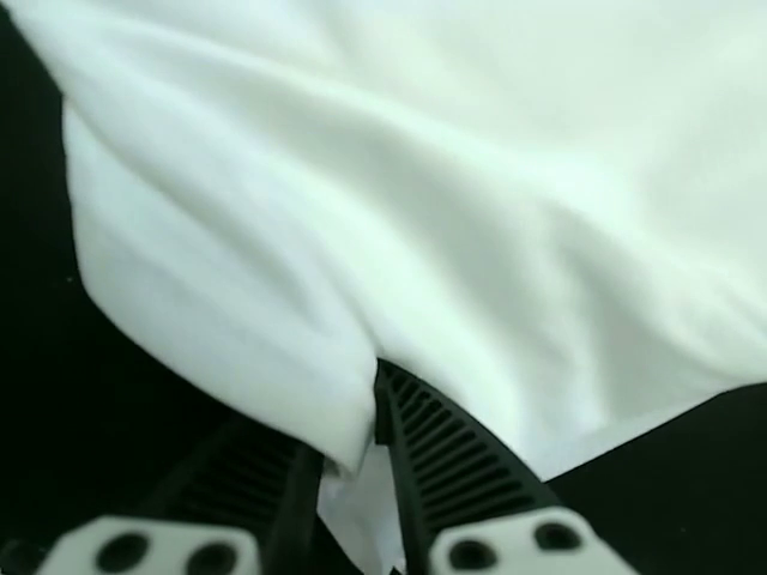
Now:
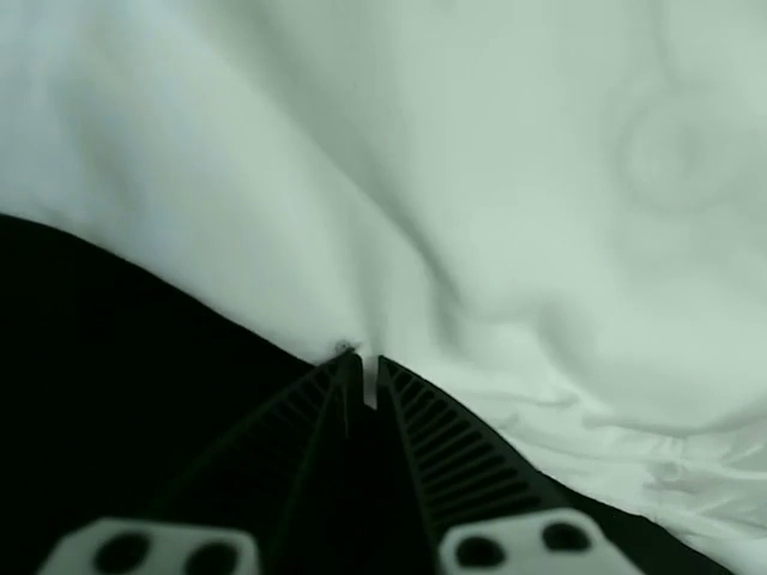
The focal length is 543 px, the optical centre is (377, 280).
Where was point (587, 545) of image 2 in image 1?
on the gripper
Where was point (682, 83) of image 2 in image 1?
out of view
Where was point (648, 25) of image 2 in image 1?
out of view
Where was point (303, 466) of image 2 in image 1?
on the gripper
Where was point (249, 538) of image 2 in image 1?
on the gripper
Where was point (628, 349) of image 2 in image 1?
out of view
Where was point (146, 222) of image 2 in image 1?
out of view
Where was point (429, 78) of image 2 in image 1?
out of view
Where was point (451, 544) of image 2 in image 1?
on the gripper
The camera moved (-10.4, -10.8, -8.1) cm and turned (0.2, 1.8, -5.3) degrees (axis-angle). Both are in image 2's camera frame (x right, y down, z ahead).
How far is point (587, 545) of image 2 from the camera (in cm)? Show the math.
Same point in image 1: it moves with the camera, so can't triangulate
Estimated depth ≈ 7.6 cm
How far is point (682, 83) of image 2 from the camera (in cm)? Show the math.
Same point in image 1: out of view, so can't triangulate
Estimated depth ≈ 12.3 cm
